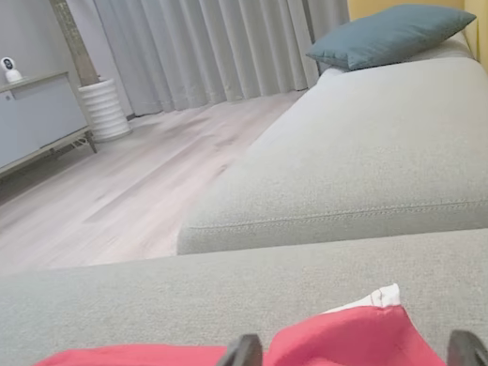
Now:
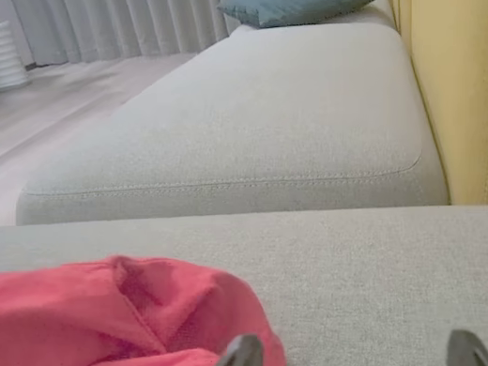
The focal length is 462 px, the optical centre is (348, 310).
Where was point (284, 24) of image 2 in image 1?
[372, 65]
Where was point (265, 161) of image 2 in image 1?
[392, 191]
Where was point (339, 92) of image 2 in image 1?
[445, 126]
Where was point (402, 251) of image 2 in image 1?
out of view
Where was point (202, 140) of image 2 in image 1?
[333, 176]
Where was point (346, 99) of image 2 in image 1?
[453, 131]
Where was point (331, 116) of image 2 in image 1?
[445, 148]
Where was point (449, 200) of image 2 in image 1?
out of view
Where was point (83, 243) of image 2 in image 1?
[274, 264]
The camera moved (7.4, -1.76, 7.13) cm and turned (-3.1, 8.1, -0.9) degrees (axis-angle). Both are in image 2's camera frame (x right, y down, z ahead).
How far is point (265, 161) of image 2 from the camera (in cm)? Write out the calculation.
In image 1: (392, 191)
Lens distortion: small
Without the rotation = (392, 191) rotated by (3.1, -8.1, 0.9) degrees = (329, 165)
Shift in x = 329 − 265 = 64 px
Pixels from centre = 329 − 348 = -19 px
Depth = (focal length × move right − pixels from centre × move ahead) / shift = (462 × 7.4 − (-19) × 7.13) / 64 = (3418.8 − (-135.47)) / 64 = 3554.27 / 64 = 55.5 cm
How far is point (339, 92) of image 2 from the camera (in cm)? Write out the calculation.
In image 1: (445, 126)
Lens distortion: small
Without the rotation = (445, 126) rotated by (3.1, -8.1, 0.9) degrees = (383, 101)
Shift in x = 383 − 339 = 44 px
Pixels from centre = 383 − 348 = 35 px
Depth = (focal length × move right − pixels from centre × move ahead) / shift = (462 × 7.4 − 35 × 7.13) / 44 = (3418.8 − 249.55) / 44 = 3169.25 / 44 = 72.0 cm
